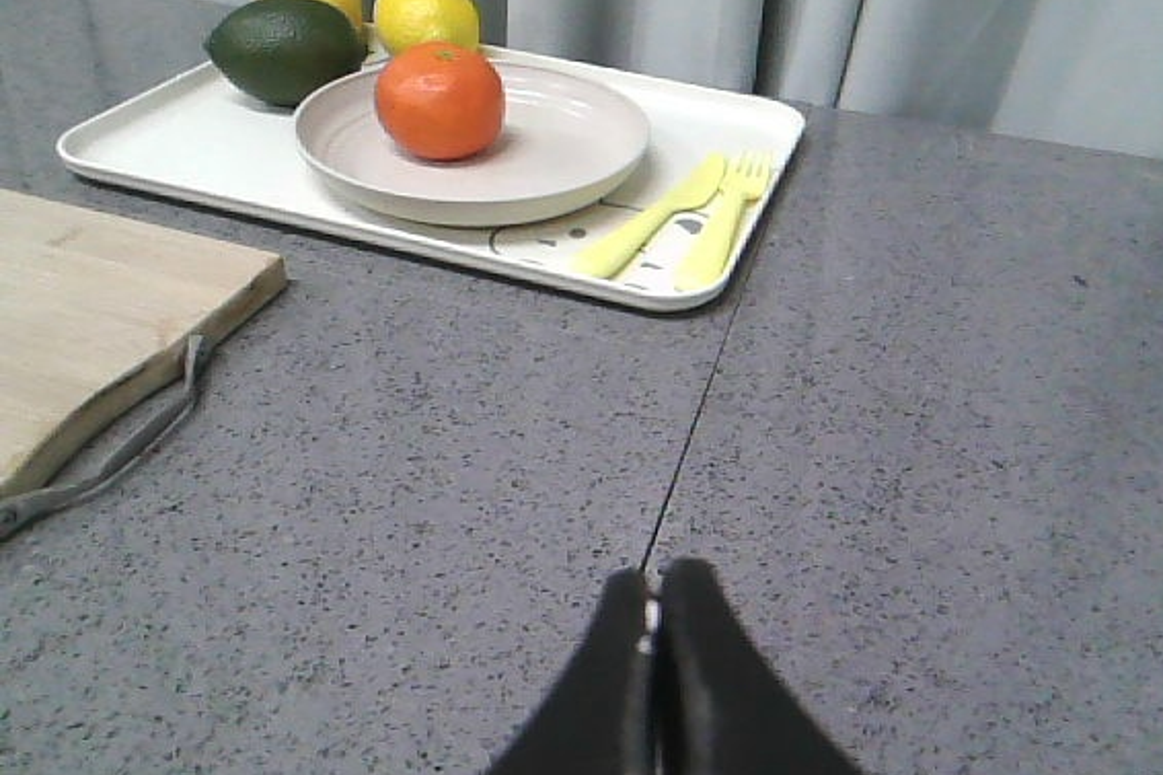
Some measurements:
For a 10 centimeters opening, is the glossy orange narrow enough? Write 1 for yes and 0 for no.
Answer: 1
Which of the plate and the wooden cutting board is at the front, depth-wise?
Answer: the wooden cutting board
What depth would a depth sensor at the camera report for the glossy orange, in centimetres?
Answer: 55.2 centimeters
How far is the glossy orange at column 440, row 105 away from the tray at column 190, row 140, in centimetres?
Answer: 15.7 centimeters
